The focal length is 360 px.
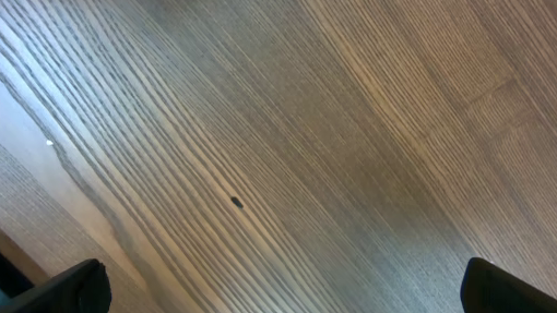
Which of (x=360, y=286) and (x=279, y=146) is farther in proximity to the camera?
(x=360, y=286)

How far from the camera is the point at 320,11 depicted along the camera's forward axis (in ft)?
0.874

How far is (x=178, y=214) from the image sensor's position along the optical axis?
0.315 m

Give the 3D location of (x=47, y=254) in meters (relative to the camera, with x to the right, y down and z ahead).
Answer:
(-0.216, 0.092, 0.333)

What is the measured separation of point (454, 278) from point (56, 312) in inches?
12.87

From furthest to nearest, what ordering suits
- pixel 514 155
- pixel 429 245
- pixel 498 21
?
pixel 429 245
pixel 514 155
pixel 498 21

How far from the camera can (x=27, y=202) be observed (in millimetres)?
321

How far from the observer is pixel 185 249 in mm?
324

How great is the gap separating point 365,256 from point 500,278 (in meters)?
0.247

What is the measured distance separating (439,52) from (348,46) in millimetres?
70

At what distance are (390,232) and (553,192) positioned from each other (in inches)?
5.51

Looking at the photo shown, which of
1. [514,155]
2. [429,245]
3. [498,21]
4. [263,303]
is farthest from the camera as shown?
[263,303]

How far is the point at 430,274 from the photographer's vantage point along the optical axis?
0.317m

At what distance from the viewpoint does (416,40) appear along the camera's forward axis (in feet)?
0.879

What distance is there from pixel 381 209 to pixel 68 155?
27.4 cm

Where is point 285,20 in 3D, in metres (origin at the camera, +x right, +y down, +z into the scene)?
(0.006, -0.104, 0.269)

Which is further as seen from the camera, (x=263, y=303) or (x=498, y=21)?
(x=263, y=303)

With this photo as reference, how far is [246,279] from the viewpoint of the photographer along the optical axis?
328mm

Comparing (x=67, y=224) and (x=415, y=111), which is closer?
(x=415, y=111)

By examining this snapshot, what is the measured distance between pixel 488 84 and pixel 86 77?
32.1cm

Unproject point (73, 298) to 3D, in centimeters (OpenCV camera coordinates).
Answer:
(-4.7, 3.3, 8.2)

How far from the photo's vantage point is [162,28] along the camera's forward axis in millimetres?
276

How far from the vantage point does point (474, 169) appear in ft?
0.953
